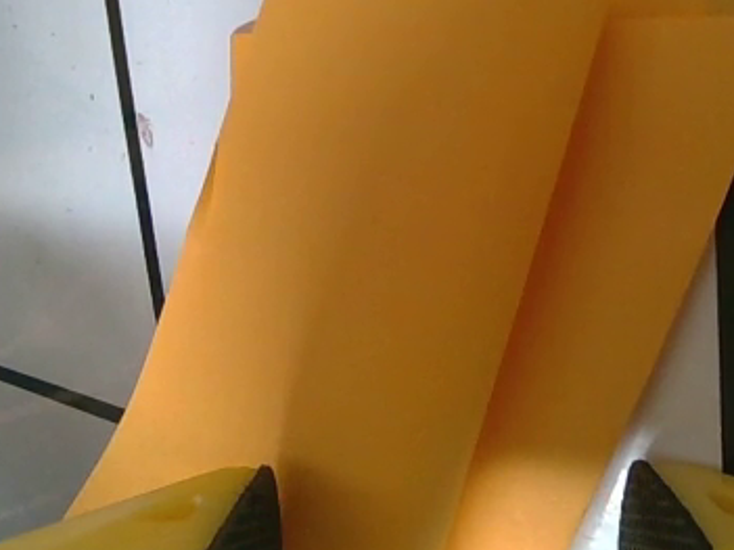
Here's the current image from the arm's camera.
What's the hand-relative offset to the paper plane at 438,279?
That's 0.2 centimetres to the left, 2.5 centimetres up and 0.8 centimetres forward.
